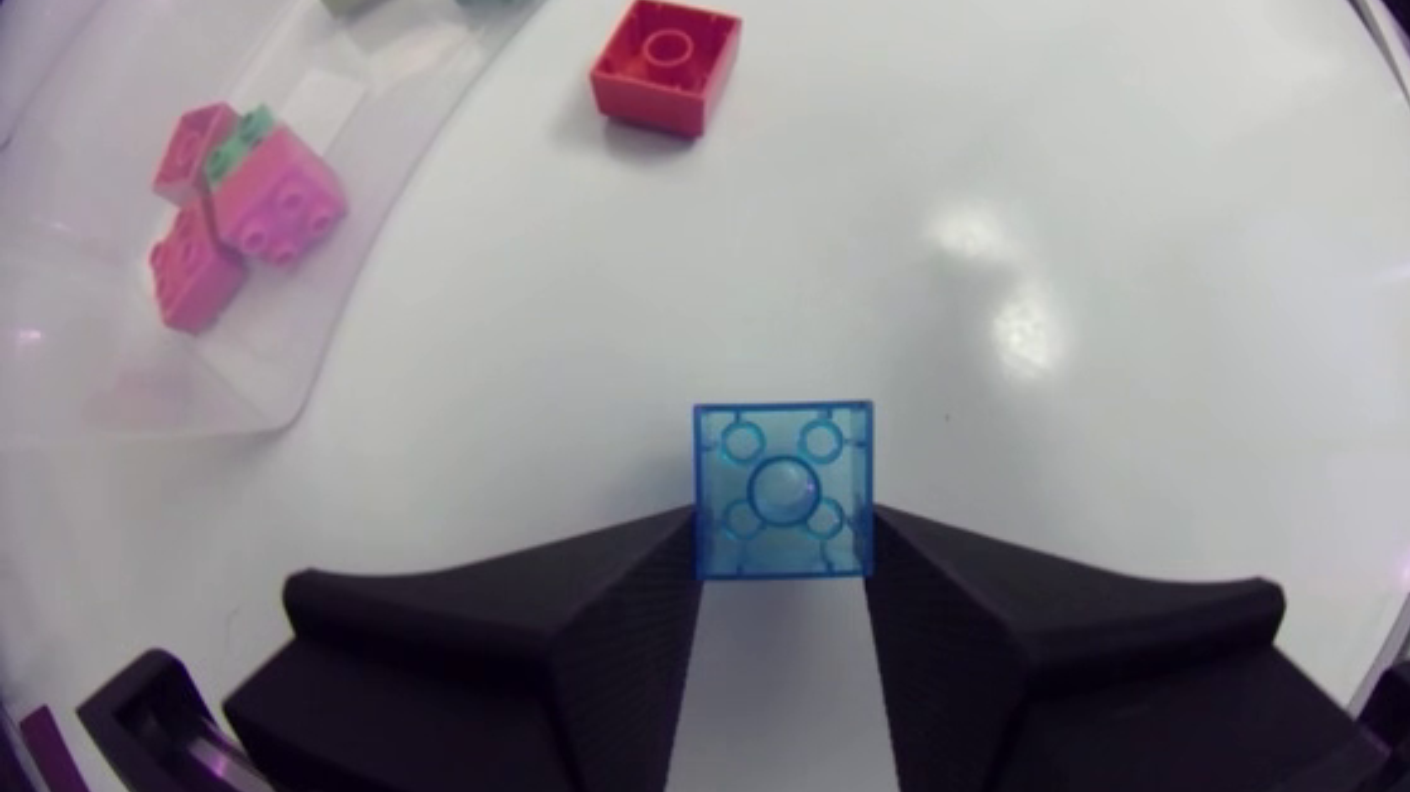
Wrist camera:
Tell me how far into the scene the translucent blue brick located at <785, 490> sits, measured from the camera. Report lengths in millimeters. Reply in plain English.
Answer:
The translucent blue brick located at <785, 490> has a depth from the camera of 103 millimeters.
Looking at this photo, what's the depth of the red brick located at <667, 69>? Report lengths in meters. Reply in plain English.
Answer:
Along the camera's viewing axis, the red brick located at <667, 69> is 0.132 meters out.
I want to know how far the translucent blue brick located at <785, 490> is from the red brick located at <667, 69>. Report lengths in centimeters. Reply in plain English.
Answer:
The distance separating the translucent blue brick located at <785, 490> and the red brick located at <667, 69> is roughly 10.9 centimeters.
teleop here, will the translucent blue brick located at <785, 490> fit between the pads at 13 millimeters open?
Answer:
no
